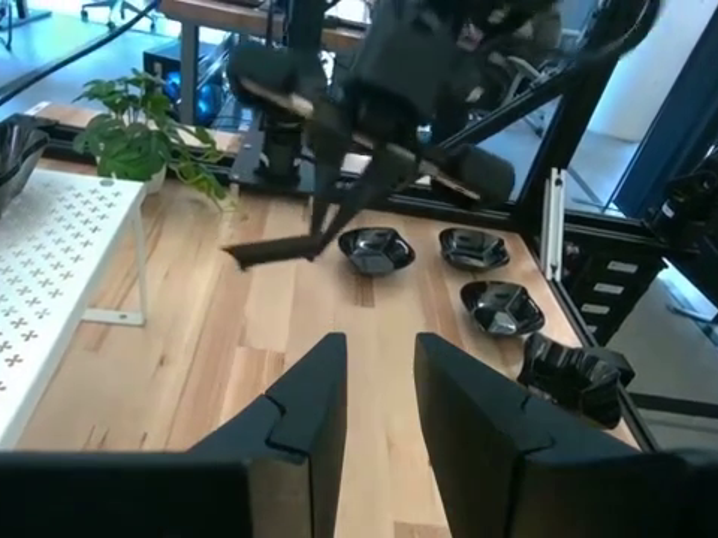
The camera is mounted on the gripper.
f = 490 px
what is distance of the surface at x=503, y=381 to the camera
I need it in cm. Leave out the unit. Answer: 8
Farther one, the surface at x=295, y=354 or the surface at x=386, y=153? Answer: surface at x=295, y=354
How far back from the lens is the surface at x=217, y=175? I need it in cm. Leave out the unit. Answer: 65
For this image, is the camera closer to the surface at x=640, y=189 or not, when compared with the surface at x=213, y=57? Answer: no
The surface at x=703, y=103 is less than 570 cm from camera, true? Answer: yes
